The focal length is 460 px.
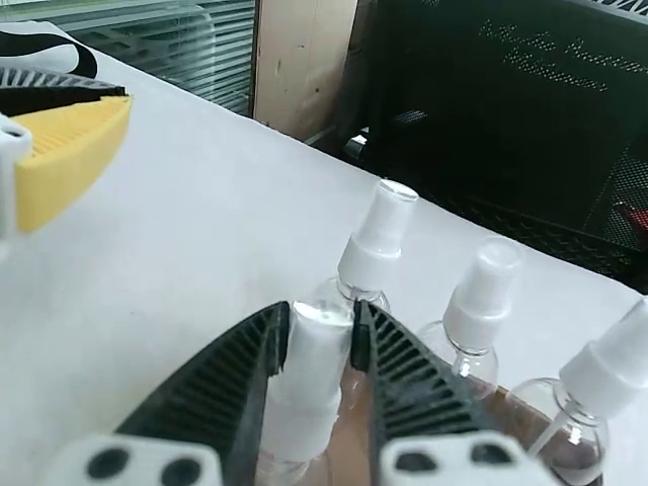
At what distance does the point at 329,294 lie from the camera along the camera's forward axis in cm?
20.2

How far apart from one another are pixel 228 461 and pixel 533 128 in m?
0.524

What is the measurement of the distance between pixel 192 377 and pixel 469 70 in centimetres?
50.6

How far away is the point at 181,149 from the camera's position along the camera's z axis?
0.430m

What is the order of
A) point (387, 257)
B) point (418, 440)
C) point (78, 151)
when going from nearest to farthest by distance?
point (418, 440) < point (78, 151) < point (387, 257)

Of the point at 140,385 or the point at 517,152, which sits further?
the point at 517,152

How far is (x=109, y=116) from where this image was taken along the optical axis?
0.157m

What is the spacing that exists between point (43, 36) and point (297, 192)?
365 mm

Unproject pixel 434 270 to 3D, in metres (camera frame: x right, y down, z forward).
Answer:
(0.086, 0.023, 0.385)

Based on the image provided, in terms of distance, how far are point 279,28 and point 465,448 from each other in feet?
3.358

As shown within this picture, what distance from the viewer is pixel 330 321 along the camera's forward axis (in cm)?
13.2

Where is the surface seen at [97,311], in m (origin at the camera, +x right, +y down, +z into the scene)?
(-0.147, 0.043, 0.286)

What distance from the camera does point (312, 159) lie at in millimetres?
467

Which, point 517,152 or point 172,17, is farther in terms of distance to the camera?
point 172,17

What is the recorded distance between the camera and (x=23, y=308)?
27.7cm

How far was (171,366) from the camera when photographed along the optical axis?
269mm

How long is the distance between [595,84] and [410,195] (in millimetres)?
377

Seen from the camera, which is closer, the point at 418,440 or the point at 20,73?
the point at 418,440

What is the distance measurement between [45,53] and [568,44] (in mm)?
557

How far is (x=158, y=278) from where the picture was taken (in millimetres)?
314

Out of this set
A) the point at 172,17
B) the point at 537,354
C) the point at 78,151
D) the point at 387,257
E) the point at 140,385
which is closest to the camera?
the point at 78,151

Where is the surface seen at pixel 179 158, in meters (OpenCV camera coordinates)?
(-0.140, -0.078, 0.418)

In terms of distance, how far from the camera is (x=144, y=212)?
1.179 feet
